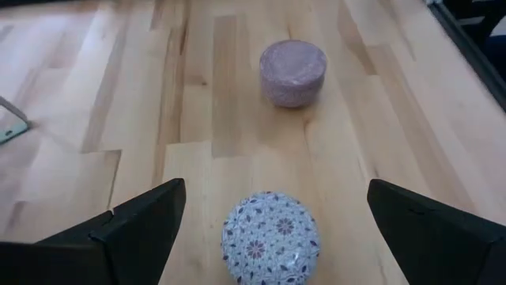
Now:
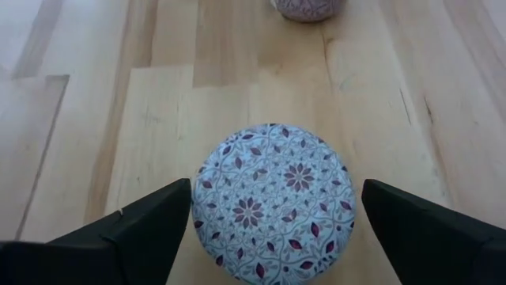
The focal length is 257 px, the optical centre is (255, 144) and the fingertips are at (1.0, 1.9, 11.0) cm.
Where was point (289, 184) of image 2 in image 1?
[279, 231]
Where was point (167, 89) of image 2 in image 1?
[193, 160]
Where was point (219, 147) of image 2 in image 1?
[236, 208]
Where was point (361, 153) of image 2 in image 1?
[330, 205]
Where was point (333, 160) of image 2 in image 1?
[305, 215]
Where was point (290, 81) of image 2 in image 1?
[281, 152]
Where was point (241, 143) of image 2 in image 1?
[249, 206]
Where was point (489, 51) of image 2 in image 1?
[416, 127]
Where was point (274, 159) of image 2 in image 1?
[270, 215]
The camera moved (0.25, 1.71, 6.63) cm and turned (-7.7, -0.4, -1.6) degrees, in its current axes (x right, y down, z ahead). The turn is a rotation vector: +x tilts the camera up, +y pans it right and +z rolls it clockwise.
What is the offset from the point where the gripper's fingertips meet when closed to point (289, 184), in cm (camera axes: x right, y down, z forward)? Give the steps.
Same point in image 1: (279, 231)
Lens distortion: small, but the shift is too small to rely on once the turn is undone
Estimated depth ≈ 9.0 cm
Right of the camera = (x - centre x) × depth / focal length = (289 - 255) × 9.0 / 257 = 1.2 cm
Down from the camera = (y - centre y) × depth / focal length = (184 - 144) × 9.0 / 257 = 1.4 cm
From the fingertips = (right, down, depth) - fingertips = (1.2, 1.4, 9.0) - (1.0, 1.9, 11.0) = (0.2, -0.5, -2.0) cm
Would closing now pinch that exact spot? maybe
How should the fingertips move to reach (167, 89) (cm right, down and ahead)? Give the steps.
Same point in image 1: (193, 160)
Lens distortion: small
With the camera's turn undone = (193, 160) rotated by (7.7, 0.4, 1.6) degrees = (195, 124)
Shift in y = 124 - 89 = 35 px
Pixels from centre = 124 - 144 = -20 px
Depth = (focal length × move down - pixels from centre × move ahead) / shift = (257 × 1.71 - (-20) × 6.63) / 35 = (439.47 - (-132.6)) / 35 = 572.07 / 35 = 16.3 cm
Right of the camera = (x - centre x) × depth / focal length = (167 - 255) × 16.3 / 257 = -5.6 cm
Down from the camera = (y - centre y) × depth / focal length = (89 - 144) × 16.3 / 257 = -3.5 cm
From the fingertips = (right, down, depth) - fingertips = (-5.6, -3.5, 16.3) - (1.0, 1.9, 11.0) = (-6.6, -5.4, 5.3) cm
Would closing now pinch that exact spot? no
